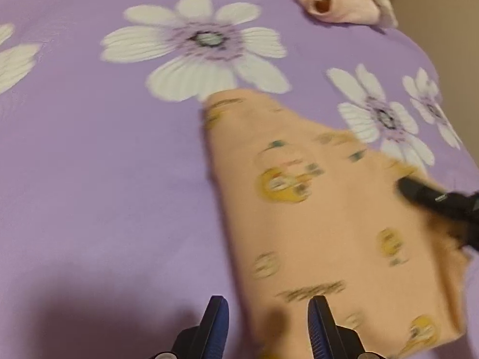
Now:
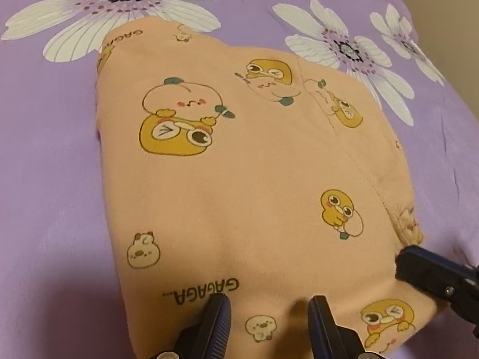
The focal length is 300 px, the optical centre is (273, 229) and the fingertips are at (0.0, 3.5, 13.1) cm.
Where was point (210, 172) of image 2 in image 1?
[309, 214]
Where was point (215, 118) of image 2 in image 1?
[310, 175]
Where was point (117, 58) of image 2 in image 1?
[228, 120]
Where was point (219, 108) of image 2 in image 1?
[311, 167]
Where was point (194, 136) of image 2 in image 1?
[298, 188]
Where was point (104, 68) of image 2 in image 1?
[217, 126]
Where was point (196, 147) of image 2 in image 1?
[300, 196]
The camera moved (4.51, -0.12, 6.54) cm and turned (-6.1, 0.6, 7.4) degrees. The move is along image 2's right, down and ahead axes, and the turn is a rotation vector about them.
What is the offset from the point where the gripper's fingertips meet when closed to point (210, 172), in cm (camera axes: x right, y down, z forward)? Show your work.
In image 1: (309, 214)
Lens distortion: small
Without the rotation = (309, 214) rotated by (6.1, -0.6, -7.4) degrees = (302, 177)
Shift in x = 302 - 210 = 92 px
Pixels from centre = 302 - 273 = 29 px
Depth = (focal length * move right - pixels from centre * move ahead) / shift = (300 * 4.51 - 29 * 6.54) / 92 = (1353 - 189.66) / 92 = 1163.34 / 92 = 12.6 cm
Right of the camera = (x - centre x) * depth / focal length = (210 - 273) * 12.6 / 300 = -2.6 cm
Down from the camera = (y - centre y) * depth / focal length = (172 - 229) * 12.6 / 300 = -2.4 cm
Offset = (right, down, depth) - fingertips = (-2.6, -2.4, 12.6) - (0.0, 3.5, 13.1) = (-2.6, -5.9, -0.5) cm
Between the fingers? no
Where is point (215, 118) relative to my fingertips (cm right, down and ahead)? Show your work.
In image 1: (310, 175)
Lens distortion: small
Without the rotation = (310, 175) rotated by (6.1, -0.6, -7.4) degrees = (298, 137)
Shift in x = 298 - 215 = 83 px
Pixels from centre = 298 - 273 = 25 px
Depth = (focal length * move right - pixels from centre * move ahead) / shift = (300 * 4.51 - 25 * 6.54) / 83 = (1353 - 163.5) / 83 = 1189.5 / 83 = 14.3 cm
Right of the camera ≈ -2.9 cm
Down from the camera ≈ -5.6 cm
Offset = (right, down, depth) - fingertips = (-2.9, -5.6, 14.3) - (0.0, 3.5, 13.1) = (-2.9, -9.1, 1.2) cm
Between the fingers? no
